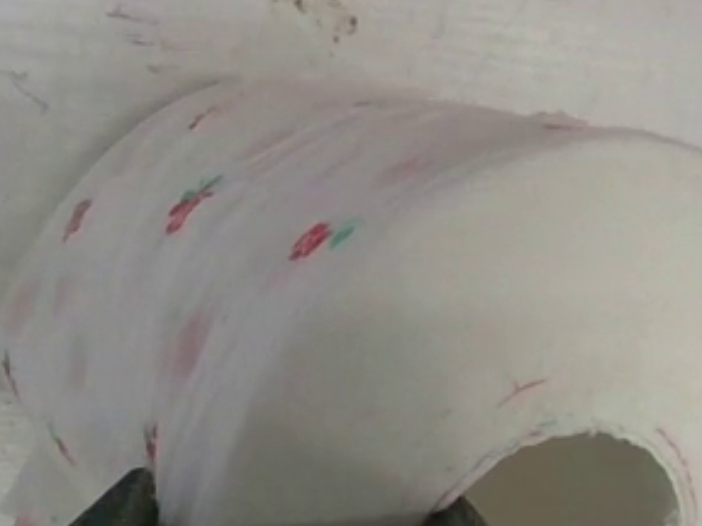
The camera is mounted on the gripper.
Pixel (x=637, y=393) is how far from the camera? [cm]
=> About 13.3 cm from the camera.
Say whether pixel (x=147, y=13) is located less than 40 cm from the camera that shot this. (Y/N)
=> Y.
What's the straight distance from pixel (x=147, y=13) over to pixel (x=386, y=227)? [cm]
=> Straight line: 13.1 cm.
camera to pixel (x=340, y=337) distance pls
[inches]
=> Its depth is about 4.5 in.
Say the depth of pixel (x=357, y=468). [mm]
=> Maybe 120 mm.
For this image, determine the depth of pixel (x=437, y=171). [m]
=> I'd estimate 0.120 m.
